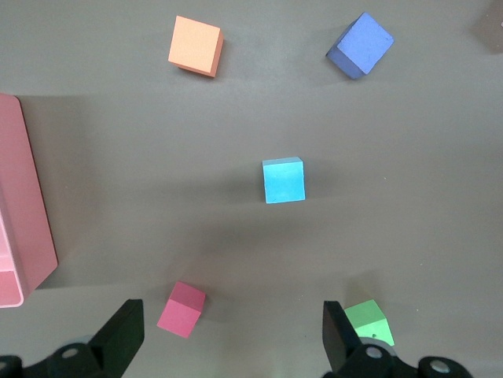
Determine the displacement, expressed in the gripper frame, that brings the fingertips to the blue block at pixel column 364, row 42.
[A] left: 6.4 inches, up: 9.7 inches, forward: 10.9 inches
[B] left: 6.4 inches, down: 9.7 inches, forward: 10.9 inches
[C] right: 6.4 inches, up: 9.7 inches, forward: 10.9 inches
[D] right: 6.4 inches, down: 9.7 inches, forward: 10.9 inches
[C] right: 6.4 inches, up: 9.7 inches, forward: 10.9 inches
